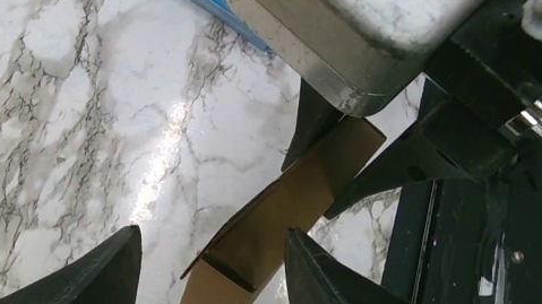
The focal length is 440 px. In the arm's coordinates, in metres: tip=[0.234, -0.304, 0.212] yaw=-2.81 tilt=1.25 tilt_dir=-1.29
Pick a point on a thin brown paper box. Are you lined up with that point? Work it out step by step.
Thin brown paper box: at (235, 266)
Where the gripper would land if lowered straight down: (204, 253)
Error right in the picture ≈ 0.012 m
Error up in the picture ≈ -0.004 m
Picture right, in the arm's axes = (cos(yaw), sin(yaw)) = (cos(-2.81), sin(-2.81)) = (-0.946, -0.326)
Picture up, in the arm's axes = (-sin(yaw), cos(yaw)) = (0.326, -0.946)
Move = error right × picture right + error up × picture up = 0.012 × (-0.946, -0.326) + (-0.004) × (0.326, -0.946) = (-0.013, 0.000) m
New position = tip + move = (0.234, -0.304) + (-0.013, 0.000) = (0.221, -0.304) m
Distance to move = √((-0.013)² + 0.000²) = 0.013 m
Lined up (within 0.02 m)? 0.013 < 0.02, so yes
